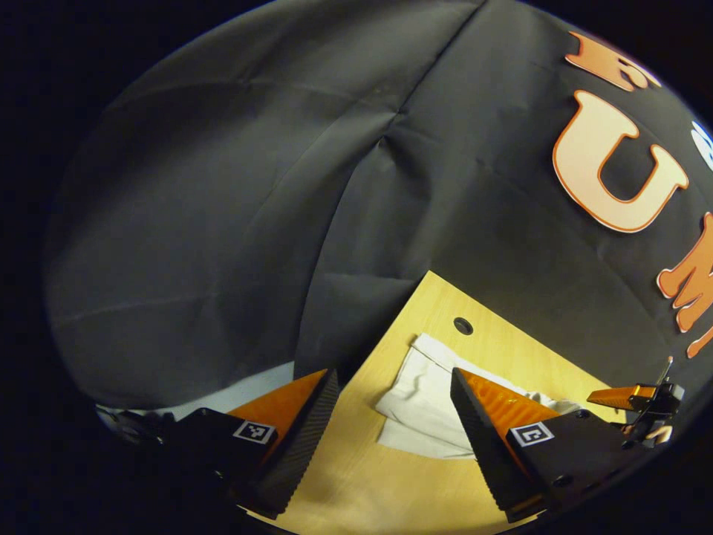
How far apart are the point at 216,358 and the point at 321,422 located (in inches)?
23.76

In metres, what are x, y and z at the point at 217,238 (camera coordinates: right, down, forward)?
(-0.244, -0.056, 0.360)

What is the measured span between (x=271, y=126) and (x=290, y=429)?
13.93 inches

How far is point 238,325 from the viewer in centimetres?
49.5

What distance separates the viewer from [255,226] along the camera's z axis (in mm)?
366

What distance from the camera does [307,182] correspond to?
13.00 inches

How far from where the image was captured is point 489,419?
0.07m

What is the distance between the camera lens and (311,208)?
14.32 inches

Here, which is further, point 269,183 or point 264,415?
point 269,183

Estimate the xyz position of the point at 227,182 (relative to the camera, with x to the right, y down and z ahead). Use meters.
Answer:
(-0.202, -0.145, 0.305)

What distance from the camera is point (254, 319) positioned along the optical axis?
497 mm

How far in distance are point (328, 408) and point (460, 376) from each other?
3.20 inches

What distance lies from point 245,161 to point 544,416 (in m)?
0.42

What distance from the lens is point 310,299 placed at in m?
0.50

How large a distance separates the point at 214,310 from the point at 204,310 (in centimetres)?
2.4

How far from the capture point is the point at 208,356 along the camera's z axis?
51.1 cm

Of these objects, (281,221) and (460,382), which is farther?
(281,221)

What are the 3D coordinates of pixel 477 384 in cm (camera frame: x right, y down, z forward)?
(6.4, 7.4, 10.3)

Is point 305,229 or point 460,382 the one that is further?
point 305,229

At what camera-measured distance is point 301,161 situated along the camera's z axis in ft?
0.99
